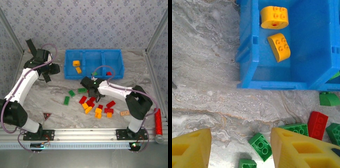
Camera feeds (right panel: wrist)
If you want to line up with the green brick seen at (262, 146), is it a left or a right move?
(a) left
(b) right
b
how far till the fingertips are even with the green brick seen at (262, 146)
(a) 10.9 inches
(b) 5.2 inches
b
